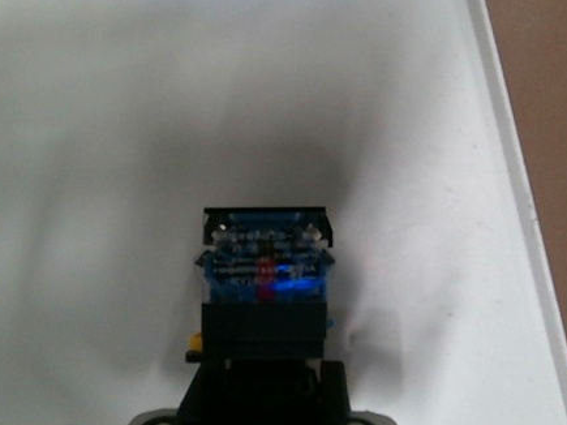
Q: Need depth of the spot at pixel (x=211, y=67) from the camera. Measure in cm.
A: 17.0 centimeters
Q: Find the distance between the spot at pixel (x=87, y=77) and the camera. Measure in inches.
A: 6.7 inches
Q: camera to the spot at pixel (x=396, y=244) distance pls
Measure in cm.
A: 16.6 centimeters
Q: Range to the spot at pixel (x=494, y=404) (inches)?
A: 6.4 inches
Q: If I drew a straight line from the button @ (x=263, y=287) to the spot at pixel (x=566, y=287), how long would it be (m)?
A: 0.106 meters
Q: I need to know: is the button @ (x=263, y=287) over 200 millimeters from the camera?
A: no
